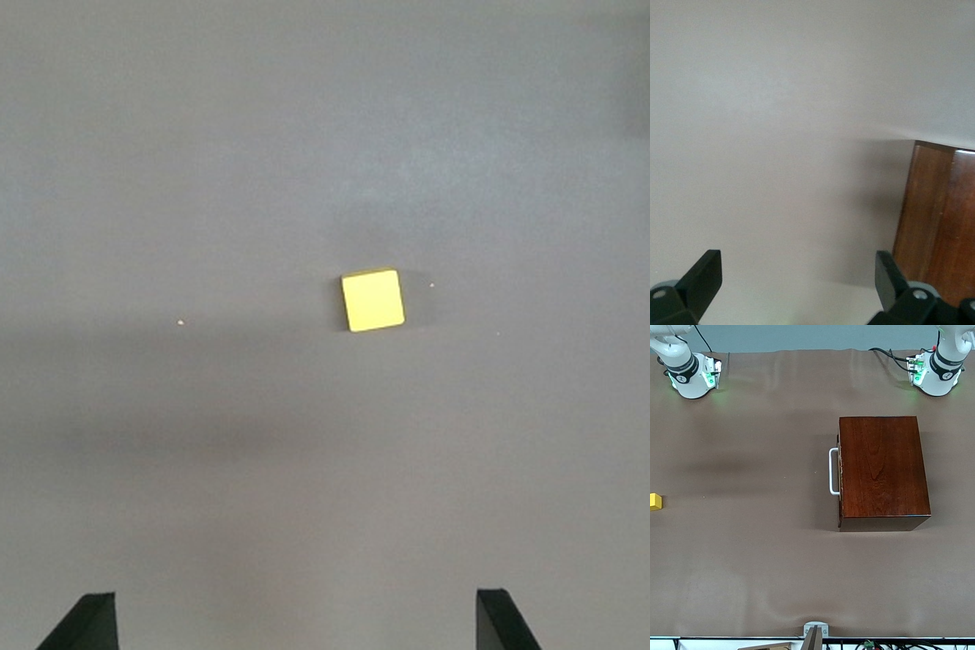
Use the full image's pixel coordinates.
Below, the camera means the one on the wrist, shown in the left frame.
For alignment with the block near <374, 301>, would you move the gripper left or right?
right
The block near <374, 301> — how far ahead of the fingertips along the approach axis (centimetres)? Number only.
39.9
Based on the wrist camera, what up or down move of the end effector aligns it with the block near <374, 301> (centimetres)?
8.5 up
